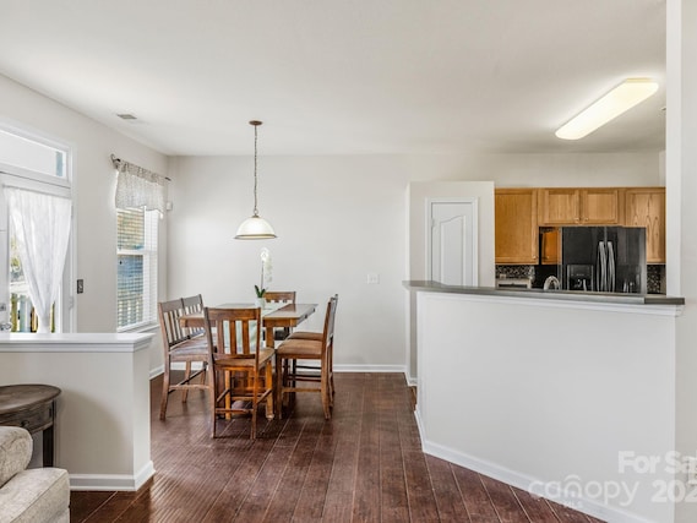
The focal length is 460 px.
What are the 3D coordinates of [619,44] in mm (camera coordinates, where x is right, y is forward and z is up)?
(1534, 2591, 1229)

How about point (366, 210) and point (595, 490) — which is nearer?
point (595, 490)

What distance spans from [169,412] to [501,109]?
3759 millimetres

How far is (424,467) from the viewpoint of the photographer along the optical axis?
2841mm

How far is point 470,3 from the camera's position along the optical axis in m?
2.18

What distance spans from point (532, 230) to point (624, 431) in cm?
305

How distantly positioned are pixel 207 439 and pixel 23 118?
259 cm

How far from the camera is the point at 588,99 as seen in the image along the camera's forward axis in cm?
350

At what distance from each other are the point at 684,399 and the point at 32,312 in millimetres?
3928

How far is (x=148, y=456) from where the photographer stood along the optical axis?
9.05ft

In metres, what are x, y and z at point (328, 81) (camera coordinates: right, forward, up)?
(-0.13, 3.15, 1.23)

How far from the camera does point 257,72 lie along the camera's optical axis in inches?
119

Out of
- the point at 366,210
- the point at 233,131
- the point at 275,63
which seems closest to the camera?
the point at 275,63

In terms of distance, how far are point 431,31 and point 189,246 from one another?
3.96 meters

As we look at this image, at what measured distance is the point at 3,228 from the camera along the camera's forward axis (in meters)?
3.02

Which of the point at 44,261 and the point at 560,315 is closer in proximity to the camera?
the point at 560,315

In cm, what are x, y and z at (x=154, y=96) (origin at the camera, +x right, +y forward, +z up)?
(-144, 344, 123)

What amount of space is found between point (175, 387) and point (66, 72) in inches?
95.5

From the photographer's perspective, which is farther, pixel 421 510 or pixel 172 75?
pixel 172 75

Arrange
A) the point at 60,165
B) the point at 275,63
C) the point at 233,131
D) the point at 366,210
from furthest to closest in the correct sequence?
the point at 366,210, the point at 233,131, the point at 60,165, the point at 275,63

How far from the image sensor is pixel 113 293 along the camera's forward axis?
14.2ft

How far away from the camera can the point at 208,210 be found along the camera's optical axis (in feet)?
17.9

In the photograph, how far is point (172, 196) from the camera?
5458mm
